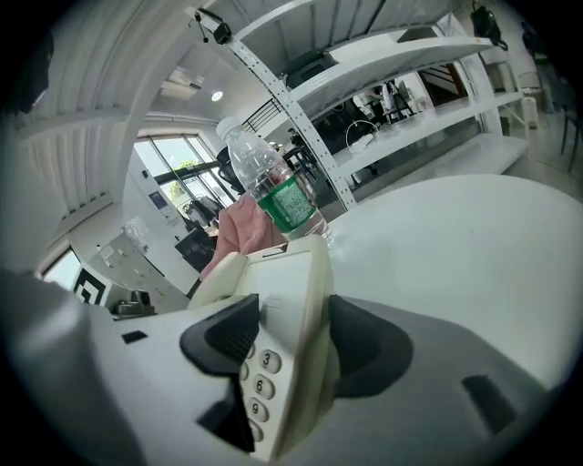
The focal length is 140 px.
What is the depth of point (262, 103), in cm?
503.3
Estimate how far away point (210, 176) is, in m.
5.004
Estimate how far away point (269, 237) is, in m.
0.863
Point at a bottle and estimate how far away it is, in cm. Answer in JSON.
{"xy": [264, 174], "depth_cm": 15.0}
